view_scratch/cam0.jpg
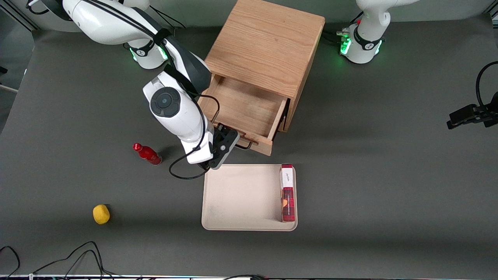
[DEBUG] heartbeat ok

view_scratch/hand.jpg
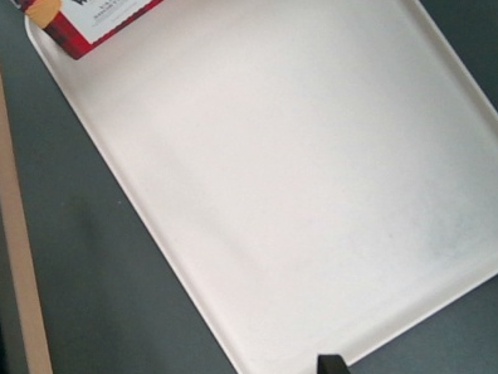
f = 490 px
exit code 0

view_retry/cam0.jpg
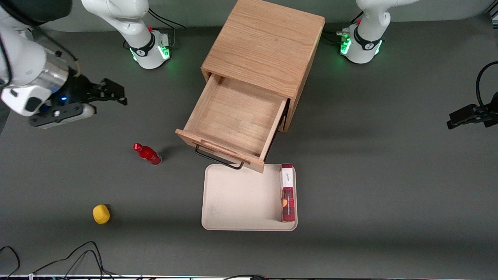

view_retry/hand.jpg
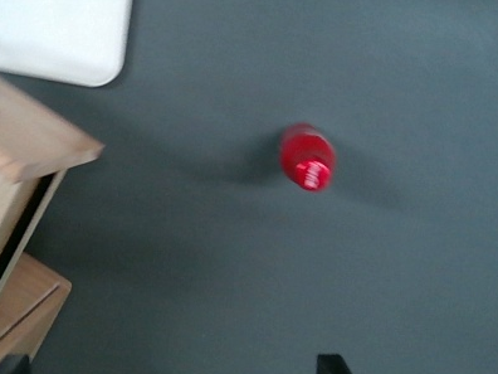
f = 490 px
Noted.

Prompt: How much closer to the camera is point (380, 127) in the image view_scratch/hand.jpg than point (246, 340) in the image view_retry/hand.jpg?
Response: 10.5 in

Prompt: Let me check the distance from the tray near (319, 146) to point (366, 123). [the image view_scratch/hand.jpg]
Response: 1.6 in

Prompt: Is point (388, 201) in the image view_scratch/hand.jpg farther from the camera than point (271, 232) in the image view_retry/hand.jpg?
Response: no

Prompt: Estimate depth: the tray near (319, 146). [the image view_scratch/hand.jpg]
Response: 15.2 in

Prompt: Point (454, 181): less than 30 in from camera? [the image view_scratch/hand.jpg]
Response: yes

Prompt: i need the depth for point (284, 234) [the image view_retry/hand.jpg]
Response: 24.3 in

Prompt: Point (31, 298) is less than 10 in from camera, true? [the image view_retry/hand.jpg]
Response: no

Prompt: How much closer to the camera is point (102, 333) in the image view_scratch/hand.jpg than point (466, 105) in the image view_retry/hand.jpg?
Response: 7.8 in

